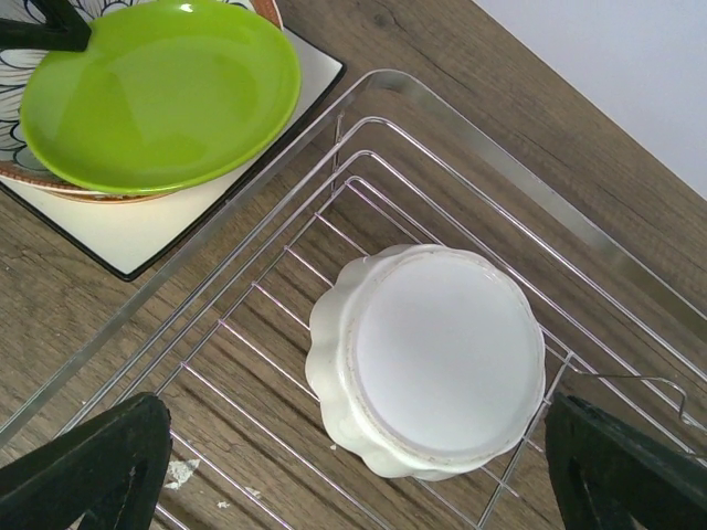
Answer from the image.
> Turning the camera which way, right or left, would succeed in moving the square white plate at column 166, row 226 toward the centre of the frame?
left
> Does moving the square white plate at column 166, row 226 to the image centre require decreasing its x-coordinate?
no
